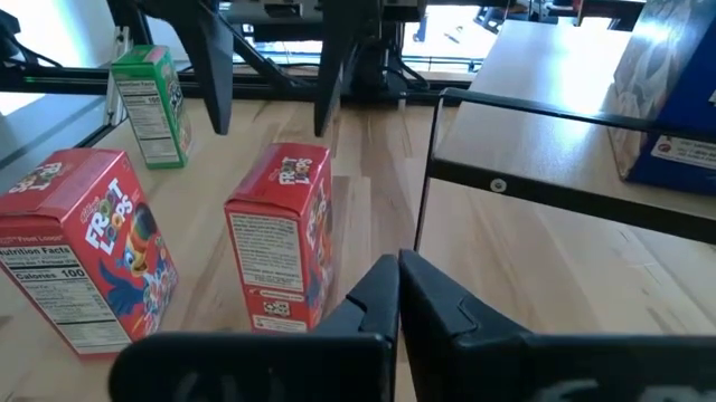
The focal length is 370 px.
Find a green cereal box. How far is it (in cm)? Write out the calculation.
Pixel: (142, 70)
Edge pixels: (135, 47), (177, 166)
Apparent size = sqrt((177 - 135)^2 + (166 - 47)^2) = 126 px
True size: about 13.2 cm
Depth = focal length * true size / apparent size = 370 * 13.2 / 126 = 38.8 cm
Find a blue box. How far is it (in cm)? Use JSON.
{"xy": [665, 74], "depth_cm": 15.7}
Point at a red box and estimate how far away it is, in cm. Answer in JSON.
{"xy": [85, 260], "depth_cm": 19.0}
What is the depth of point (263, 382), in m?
0.04
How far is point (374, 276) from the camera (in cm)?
8.4
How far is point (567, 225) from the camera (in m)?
0.37
